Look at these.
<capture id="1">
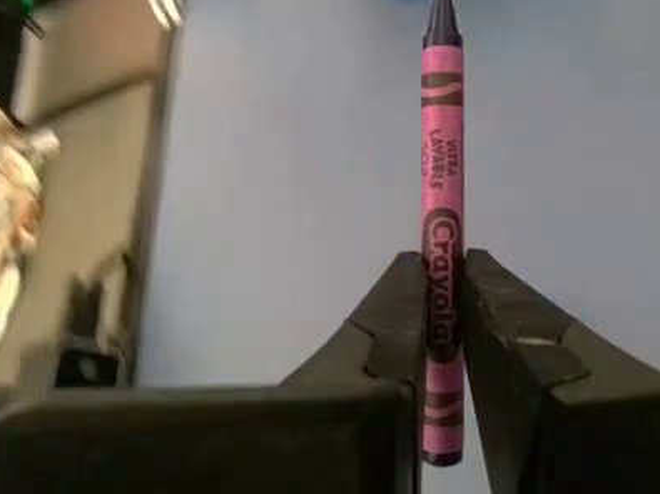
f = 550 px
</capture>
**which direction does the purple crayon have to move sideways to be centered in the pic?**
left

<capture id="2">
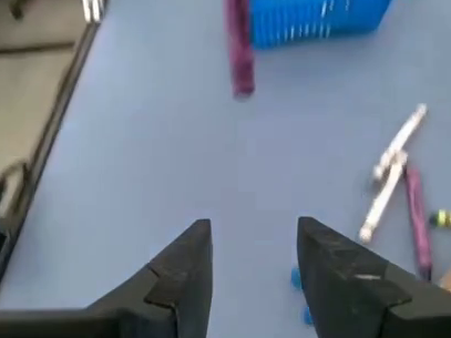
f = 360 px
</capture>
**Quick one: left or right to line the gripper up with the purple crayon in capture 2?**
right

